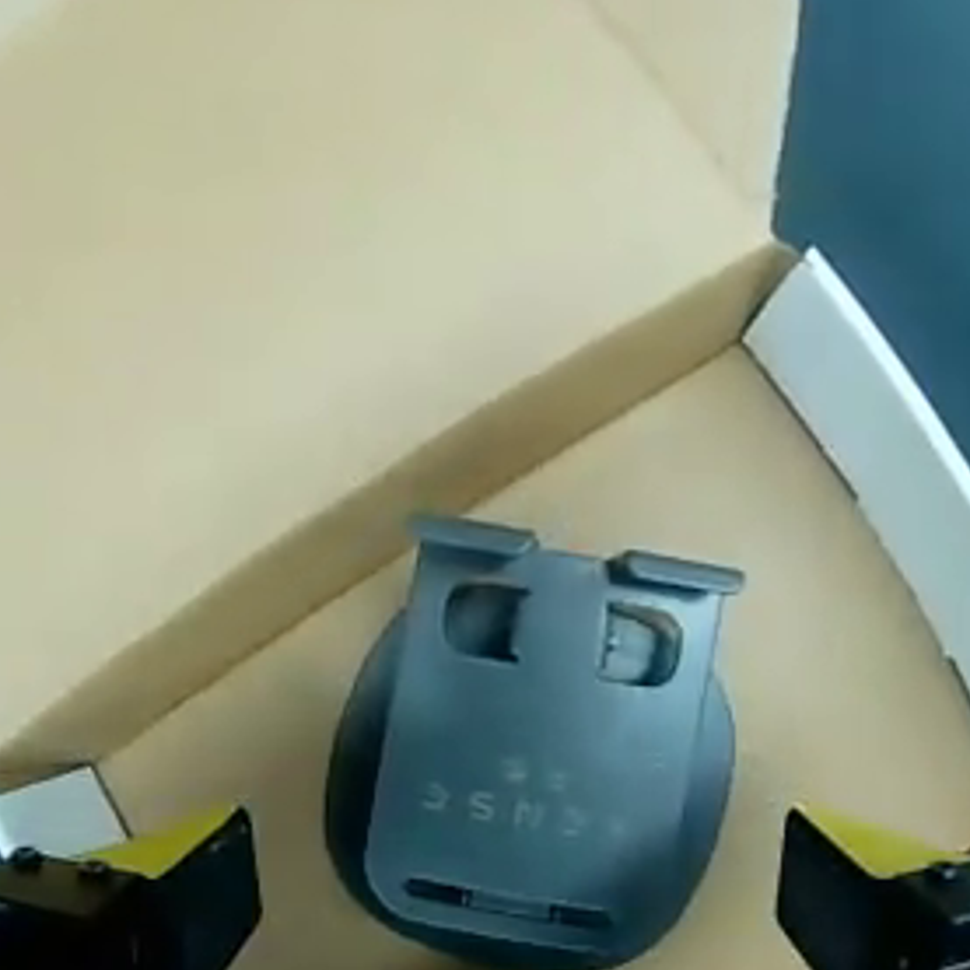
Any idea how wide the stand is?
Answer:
88 mm.
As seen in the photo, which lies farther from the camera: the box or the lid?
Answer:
The box.
